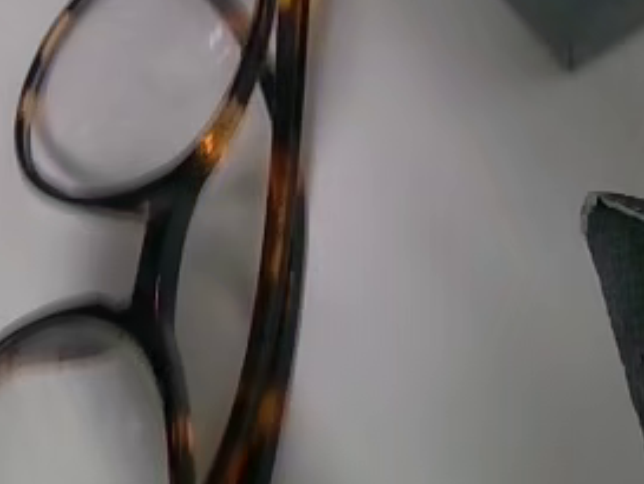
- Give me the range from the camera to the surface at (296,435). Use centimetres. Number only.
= 13.2
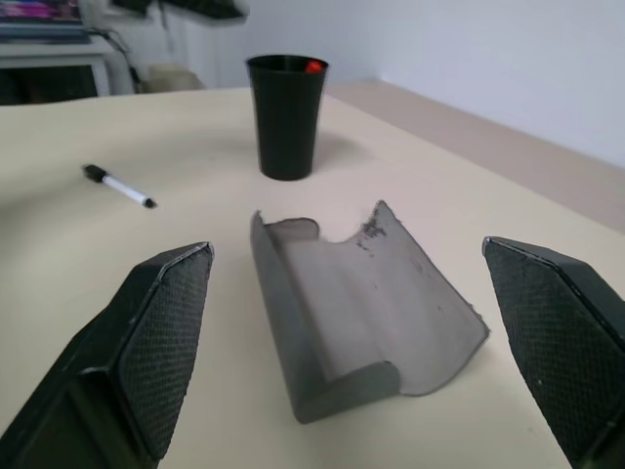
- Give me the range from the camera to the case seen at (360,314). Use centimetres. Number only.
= 26.1
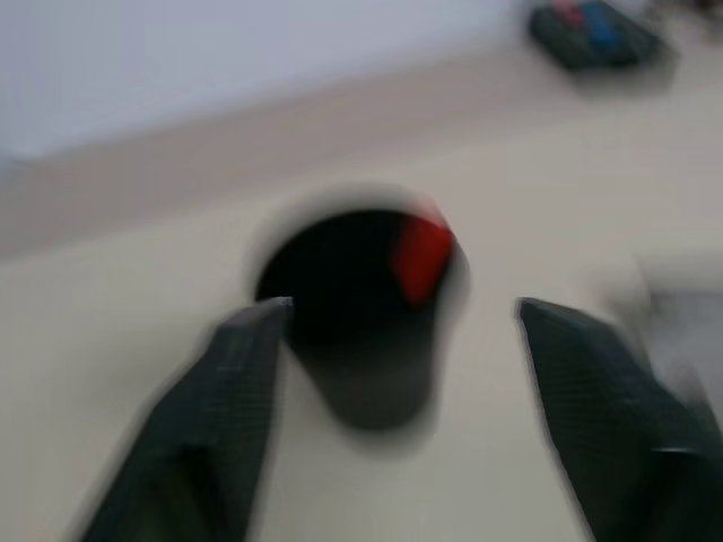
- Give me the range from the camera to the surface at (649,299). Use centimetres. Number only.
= 26.8
